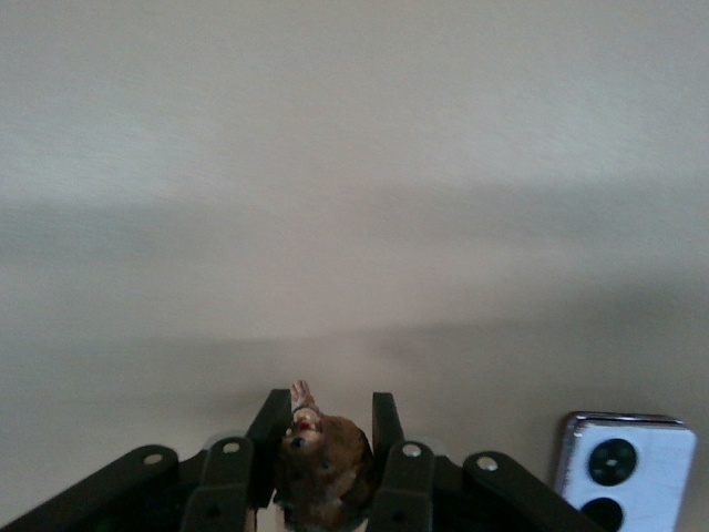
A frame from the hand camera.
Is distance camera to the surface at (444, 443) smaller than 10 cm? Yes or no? No
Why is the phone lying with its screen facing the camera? It isn't; its back, with the round camera lenses, is what shows.
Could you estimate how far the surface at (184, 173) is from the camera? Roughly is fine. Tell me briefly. 22 cm, roughly.
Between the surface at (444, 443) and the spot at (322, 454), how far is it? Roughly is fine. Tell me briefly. Straight line: 16 cm.
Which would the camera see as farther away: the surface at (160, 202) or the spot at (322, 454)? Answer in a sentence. The surface at (160, 202) is further.
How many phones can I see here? Just one
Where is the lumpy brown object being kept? Between the gripper's jaws
